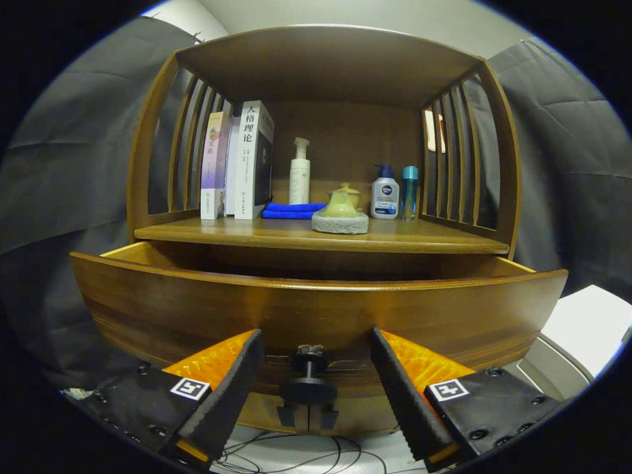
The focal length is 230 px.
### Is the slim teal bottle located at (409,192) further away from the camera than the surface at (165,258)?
yep

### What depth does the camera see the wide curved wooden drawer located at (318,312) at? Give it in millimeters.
roughly 136 millimeters

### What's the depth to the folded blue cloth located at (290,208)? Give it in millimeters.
roughly 421 millimeters

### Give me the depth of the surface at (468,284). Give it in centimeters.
roughly 13.3 centimeters

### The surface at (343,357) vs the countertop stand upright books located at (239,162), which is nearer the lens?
the surface at (343,357)

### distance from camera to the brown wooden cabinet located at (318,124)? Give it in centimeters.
roughly 54.3 centimeters

